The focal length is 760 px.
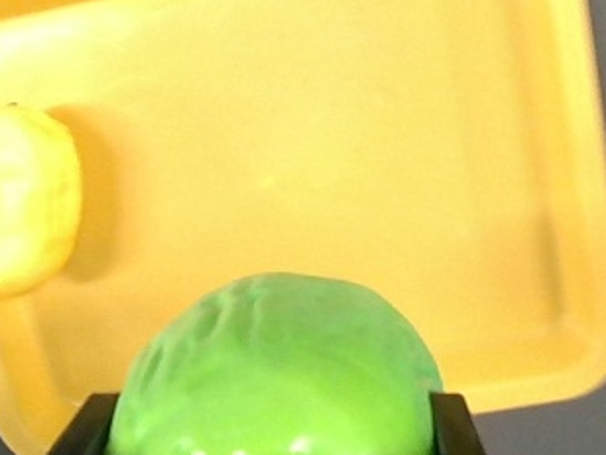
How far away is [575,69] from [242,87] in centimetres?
16.0

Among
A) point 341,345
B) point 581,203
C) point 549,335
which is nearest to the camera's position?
point 341,345

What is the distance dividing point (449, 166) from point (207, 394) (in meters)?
0.272

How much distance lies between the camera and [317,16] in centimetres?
37.1

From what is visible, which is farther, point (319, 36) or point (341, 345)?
point (319, 36)

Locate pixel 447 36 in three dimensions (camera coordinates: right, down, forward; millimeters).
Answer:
(71, -94, 369)

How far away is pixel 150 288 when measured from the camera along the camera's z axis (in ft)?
1.350

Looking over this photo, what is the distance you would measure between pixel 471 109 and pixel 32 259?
0.223 meters

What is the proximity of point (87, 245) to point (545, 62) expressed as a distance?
25.2cm

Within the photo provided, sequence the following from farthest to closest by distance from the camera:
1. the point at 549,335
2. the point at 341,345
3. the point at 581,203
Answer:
the point at 549,335, the point at 581,203, the point at 341,345

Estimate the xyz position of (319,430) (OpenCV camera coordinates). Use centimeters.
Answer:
(0.3, 3.4, 13.2)

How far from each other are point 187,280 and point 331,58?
0.457 ft

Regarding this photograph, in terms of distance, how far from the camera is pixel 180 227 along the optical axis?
402 mm

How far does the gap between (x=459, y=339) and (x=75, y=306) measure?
207 mm

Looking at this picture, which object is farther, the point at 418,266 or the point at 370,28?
the point at 418,266

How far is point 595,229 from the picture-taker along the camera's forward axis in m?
0.363

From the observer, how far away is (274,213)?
39.7 centimetres

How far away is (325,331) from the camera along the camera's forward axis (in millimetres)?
150

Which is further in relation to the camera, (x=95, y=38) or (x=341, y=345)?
(x=95, y=38)

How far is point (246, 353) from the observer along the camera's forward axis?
14.3 cm

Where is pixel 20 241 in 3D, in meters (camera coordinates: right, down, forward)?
(-0.128, 0.006, 0.348)

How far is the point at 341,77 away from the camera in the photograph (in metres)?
0.378

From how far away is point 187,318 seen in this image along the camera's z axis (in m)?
0.161
